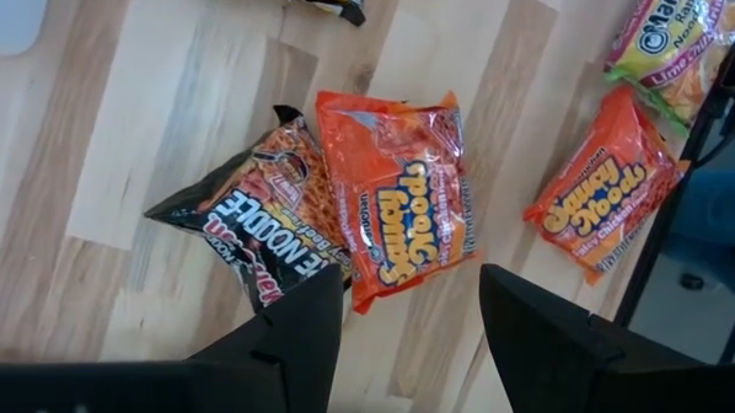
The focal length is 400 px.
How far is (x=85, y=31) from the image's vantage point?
0.891ft

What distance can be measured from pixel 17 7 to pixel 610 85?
46.0 cm

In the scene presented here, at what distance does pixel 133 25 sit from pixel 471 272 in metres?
0.33

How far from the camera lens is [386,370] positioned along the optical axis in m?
0.36

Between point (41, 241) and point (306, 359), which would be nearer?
point (306, 359)

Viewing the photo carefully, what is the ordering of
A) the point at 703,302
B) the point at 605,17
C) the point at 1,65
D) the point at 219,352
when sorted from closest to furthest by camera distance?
the point at 219,352 → the point at 1,65 → the point at 605,17 → the point at 703,302

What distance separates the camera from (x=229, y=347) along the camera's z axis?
62mm

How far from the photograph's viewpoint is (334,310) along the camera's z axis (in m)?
0.09

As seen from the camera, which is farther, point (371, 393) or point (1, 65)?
point (371, 393)

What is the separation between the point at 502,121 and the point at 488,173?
0.05 m

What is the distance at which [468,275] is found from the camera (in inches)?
14.23

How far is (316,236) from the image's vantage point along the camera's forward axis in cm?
28.1

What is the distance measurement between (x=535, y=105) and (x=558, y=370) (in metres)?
0.33

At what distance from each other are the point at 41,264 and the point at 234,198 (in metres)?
0.16

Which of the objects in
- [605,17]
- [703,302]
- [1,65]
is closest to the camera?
[1,65]

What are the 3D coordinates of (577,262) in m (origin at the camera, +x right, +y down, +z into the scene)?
(0.188, 0.050, 0.351)

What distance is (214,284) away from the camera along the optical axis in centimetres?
31.4

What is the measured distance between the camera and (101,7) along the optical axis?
0.27 metres

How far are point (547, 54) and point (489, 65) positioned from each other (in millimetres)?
57

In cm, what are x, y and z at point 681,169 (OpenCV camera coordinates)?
(28.5, -3.4, 35.3)

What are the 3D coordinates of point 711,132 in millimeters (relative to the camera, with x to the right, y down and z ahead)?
(338, -73, 383)

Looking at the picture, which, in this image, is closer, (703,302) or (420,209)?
(420,209)

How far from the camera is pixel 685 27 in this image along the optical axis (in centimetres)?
31.4
